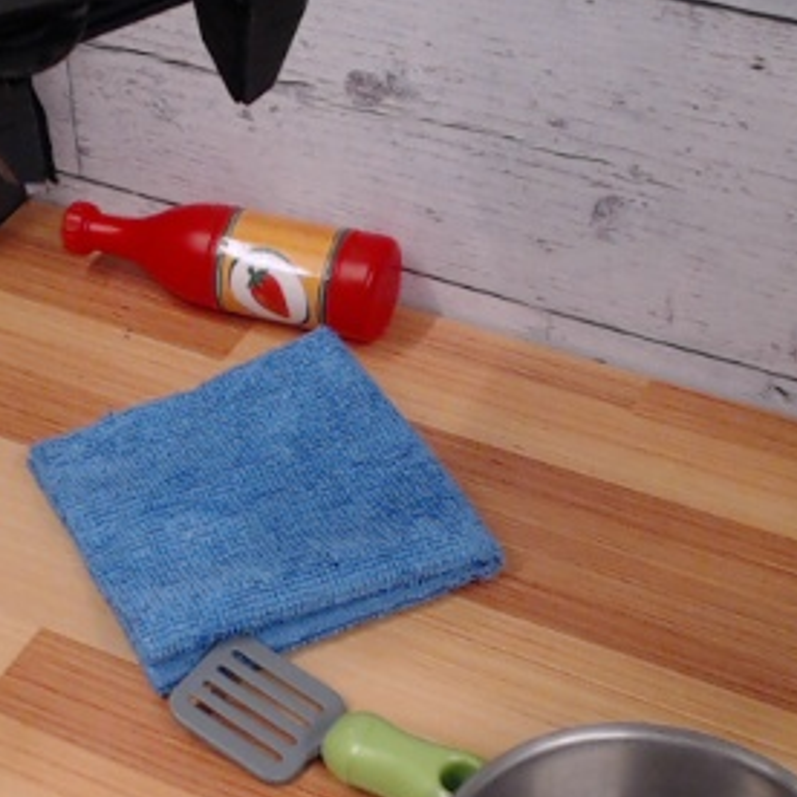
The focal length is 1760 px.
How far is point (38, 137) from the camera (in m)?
0.39
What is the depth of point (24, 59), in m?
0.38
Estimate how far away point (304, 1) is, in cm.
39.0
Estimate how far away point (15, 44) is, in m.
0.37
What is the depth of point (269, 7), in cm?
38.5
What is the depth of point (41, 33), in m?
0.38
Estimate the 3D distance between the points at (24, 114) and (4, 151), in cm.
1.4
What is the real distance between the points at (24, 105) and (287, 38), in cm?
6.6
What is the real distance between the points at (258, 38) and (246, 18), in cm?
0.6
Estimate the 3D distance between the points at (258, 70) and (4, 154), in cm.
6.4
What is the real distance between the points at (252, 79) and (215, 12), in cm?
2.1
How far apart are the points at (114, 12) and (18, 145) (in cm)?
3.7
